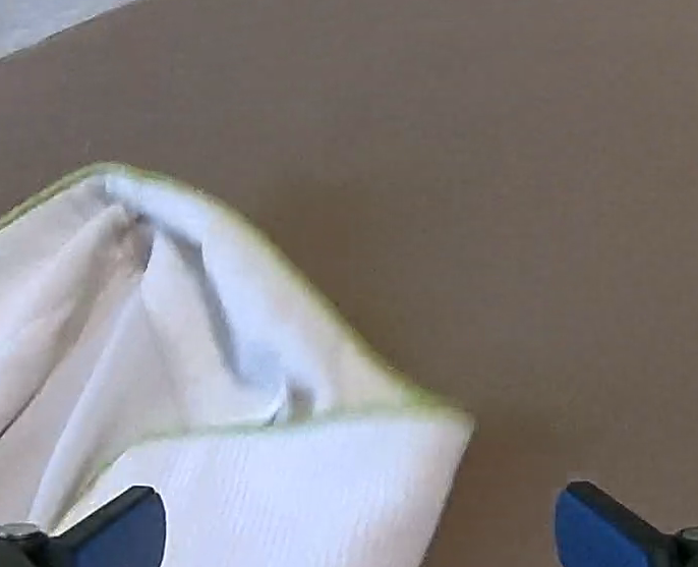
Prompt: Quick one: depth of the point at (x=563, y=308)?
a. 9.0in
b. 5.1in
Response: a

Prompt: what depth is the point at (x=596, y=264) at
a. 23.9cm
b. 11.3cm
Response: a

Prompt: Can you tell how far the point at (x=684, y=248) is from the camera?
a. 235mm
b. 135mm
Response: a

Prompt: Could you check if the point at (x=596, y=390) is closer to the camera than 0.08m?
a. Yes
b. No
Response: b

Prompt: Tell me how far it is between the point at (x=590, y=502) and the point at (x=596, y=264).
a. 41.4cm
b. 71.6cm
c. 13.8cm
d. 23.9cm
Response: c

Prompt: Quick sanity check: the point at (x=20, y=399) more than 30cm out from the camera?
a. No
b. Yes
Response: a

